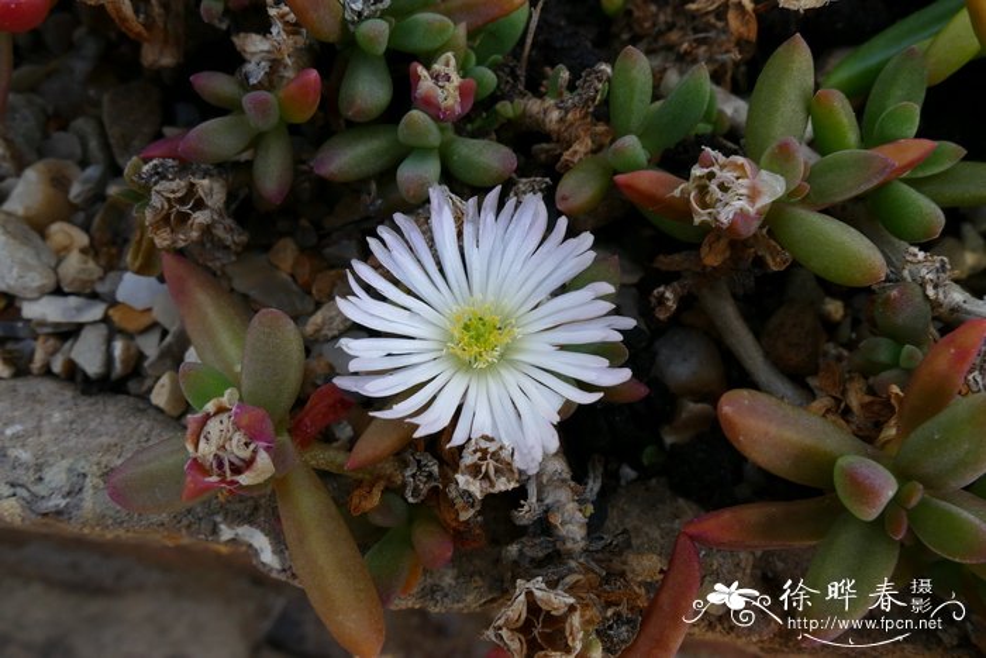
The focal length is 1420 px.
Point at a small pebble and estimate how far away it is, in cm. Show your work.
Location: (64, 309)
Edge pixels: (21, 309), (104, 310)
Size in the image = √((104 − 21)² + (310 − 309)²) = 83 px
Actual size ≈ 1.1 cm
Distance = focal length × actual size / size in the image = 1420 × 1.1 / 83 = 18.8 cm
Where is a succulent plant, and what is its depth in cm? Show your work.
Location: (820, 171)
Edge pixels: (626, 193), (981, 165)
Size in the image = √((981 − 626)² + (193 − 165)²) = 356 px
Actual size ≈ 3.9 cm
Distance = focal length × actual size / size in the image = 1420 × 3.9 / 356 = 15.6 cm
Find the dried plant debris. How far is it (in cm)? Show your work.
Location: (190, 210)
Edge pixels: (147, 164), (234, 257)
Size in the image = √((234 − 147)² + (257 − 164)²) = 127 px
Actual size ≈ 1.5 cm
Distance = focal length × actual size / size in the image = 1420 × 1.5 / 127 = 16.8 cm
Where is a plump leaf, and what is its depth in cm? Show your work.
Location: (786, 437)
Edge pixels: (719, 409), (872, 457)
Size in the image = √((872 − 719)² + (457 − 409)²) = 160 px
Actual size ≈ 1.7 cm
Distance = focal length × actual size / size in the image = 1420 × 1.7 / 160 = 15.1 cm
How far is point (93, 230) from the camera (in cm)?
18.6
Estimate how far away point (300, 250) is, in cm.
17.8
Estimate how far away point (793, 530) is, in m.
0.152
